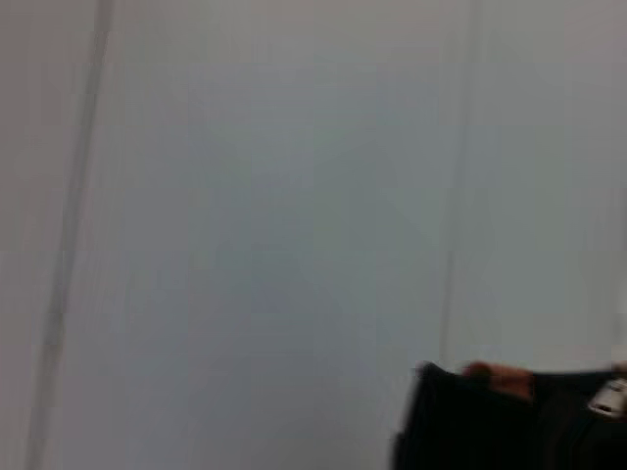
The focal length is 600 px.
How far from the camera would you say the point at (272, 124) is?
(1) 142 millimeters
(2) 586 millimeters
(3) 288 millimeters
(4) 1192 millimeters
=> 2
Report the depth value at the point at (156, 446).
(1) 378 millimeters
(2) 535 millimeters
(3) 758 millimeters
(4) 267 millimeters
=> 2
Which one is closer to the lens, the point at (506, 194) or the point at (124, 286), in this image?
(1) the point at (506, 194)
(2) the point at (124, 286)
=> 2
Taking depth into account, what's the distance between the point at (111, 269) and the point at (156, 446)?
(1) 163 millimeters
(2) 99 millimeters
=> 1
